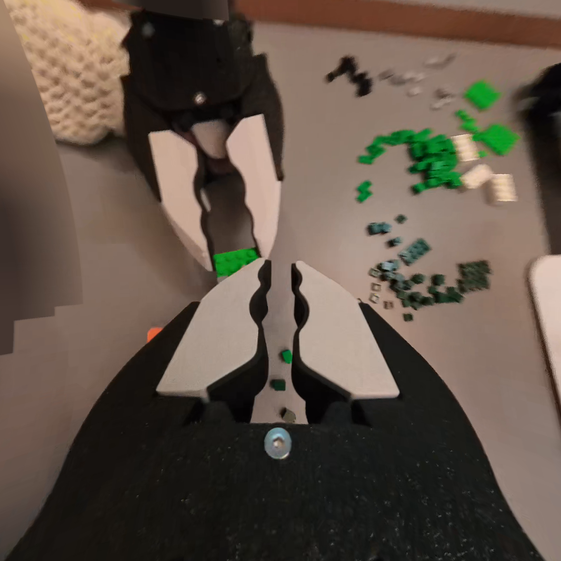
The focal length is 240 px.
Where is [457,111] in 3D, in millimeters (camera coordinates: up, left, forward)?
(200, -209, 278)

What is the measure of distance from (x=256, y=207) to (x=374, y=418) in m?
0.136

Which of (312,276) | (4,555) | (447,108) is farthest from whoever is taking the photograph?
(447,108)

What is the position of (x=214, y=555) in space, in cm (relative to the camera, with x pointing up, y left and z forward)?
(-4.3, 1.0, 3.6)

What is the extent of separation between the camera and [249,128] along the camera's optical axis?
149 mm

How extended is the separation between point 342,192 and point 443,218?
0.116m

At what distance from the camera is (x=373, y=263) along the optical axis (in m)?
0.242

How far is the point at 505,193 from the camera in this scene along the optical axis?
0.257 m

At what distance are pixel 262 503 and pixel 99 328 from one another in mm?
230

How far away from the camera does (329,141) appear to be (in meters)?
0.261

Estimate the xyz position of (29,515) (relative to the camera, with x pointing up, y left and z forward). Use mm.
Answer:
(-180, 192, 180)

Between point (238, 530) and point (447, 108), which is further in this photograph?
point (447, 108)

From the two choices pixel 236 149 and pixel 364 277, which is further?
pixel 364 277

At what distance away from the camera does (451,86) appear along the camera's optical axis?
287 millimetres

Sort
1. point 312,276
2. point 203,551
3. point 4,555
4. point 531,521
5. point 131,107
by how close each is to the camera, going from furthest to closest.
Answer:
point 531,521
point 4,555
point 131,107
point 312,276
point 203,551

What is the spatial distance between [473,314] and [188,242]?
11.06 inches

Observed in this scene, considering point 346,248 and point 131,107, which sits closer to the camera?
point 131,107

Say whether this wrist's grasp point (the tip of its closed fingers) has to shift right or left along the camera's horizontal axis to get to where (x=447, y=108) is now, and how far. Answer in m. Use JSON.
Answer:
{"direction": "right", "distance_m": 0.200}

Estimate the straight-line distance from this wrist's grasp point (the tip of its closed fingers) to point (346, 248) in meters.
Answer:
0.122

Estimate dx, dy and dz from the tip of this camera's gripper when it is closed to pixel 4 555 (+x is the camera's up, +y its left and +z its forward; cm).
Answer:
(-21.3, 20.5, 3.1)

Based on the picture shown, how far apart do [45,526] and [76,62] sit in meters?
0.282

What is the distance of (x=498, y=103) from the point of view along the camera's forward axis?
0.947 ft

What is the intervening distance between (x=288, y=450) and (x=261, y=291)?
0.201ft

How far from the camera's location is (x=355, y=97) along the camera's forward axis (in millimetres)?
273

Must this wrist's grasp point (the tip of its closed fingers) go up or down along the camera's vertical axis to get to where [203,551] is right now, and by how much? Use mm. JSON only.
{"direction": "down", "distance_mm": 52}

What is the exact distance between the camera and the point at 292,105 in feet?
0.868

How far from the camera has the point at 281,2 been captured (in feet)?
0.861
